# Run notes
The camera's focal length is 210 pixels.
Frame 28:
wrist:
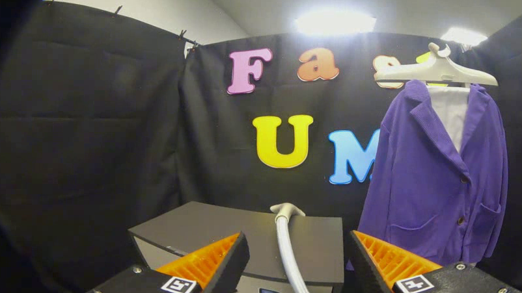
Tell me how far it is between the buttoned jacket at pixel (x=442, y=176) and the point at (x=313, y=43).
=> Around 104.2 centimeters.
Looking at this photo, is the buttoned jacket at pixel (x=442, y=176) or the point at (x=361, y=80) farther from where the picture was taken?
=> I think the point at (x=361, y=80).
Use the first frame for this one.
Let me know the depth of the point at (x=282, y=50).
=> 109.2 centimeters from the camera.
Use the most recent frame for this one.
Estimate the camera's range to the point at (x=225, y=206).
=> 110.9 centimeters or so.
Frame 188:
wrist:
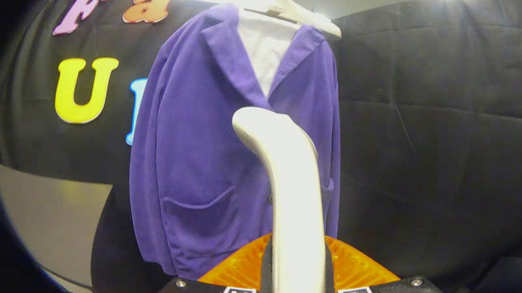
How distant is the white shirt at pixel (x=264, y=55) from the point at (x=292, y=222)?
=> Around 34.0 centimeters, point to point.
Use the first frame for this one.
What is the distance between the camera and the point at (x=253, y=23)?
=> 230.5 centimeters or so.
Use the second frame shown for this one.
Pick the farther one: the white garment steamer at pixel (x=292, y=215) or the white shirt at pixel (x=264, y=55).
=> The white shirt is further away.
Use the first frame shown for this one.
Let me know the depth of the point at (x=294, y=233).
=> It's 49.0 centimeters away.
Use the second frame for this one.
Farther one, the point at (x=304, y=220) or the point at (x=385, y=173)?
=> It would be the point at (x=385, y=173).
